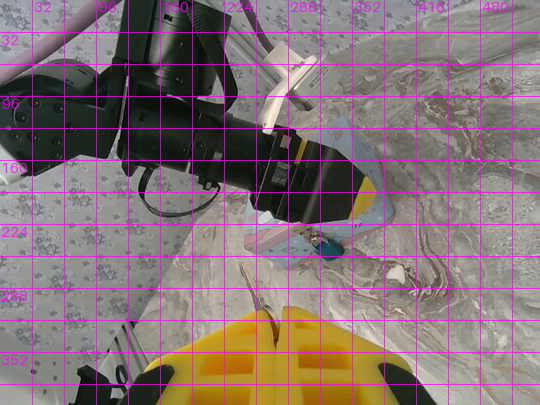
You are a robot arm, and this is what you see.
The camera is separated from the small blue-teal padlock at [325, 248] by thirty-nine centimetres.
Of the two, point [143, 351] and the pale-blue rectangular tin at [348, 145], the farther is point [143, 351].
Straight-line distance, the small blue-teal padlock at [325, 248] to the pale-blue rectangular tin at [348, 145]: twelve centimetres.
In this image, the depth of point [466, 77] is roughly forty centimetres.
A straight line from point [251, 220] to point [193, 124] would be twenty-one centimetres long.
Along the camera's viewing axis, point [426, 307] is twenty-nine centimetres out.
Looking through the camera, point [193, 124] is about twenty-five centimetres away.
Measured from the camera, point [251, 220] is forty-four centimetres away.
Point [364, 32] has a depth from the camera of sixty-four centimetres.
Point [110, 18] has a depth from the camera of sixty-nine centimetres.
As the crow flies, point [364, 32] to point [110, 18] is fifty-two centimetres.
